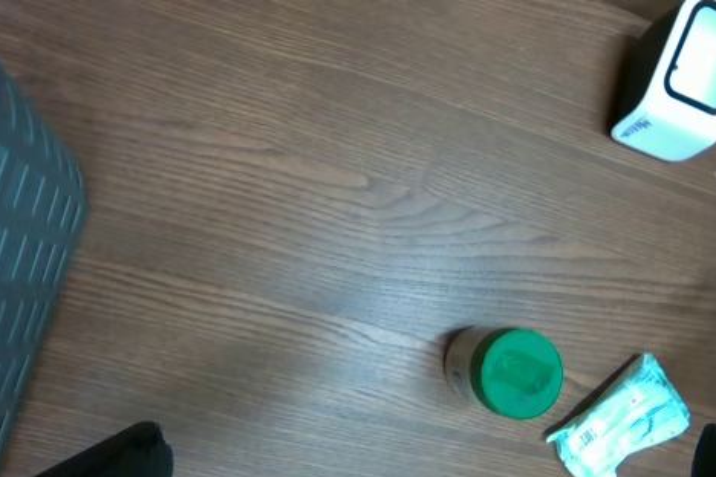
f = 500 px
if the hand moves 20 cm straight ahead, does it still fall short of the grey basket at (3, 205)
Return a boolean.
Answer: false
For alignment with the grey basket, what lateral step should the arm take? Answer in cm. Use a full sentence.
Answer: The TCP must translate sideways to align with the grey basket, by 19.6 cm to the left.
